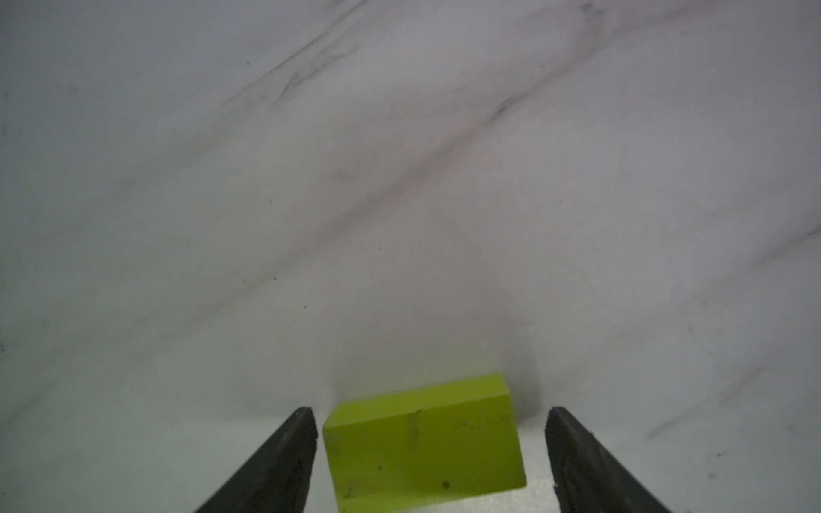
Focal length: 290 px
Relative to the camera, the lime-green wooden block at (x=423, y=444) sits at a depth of 9 cm.
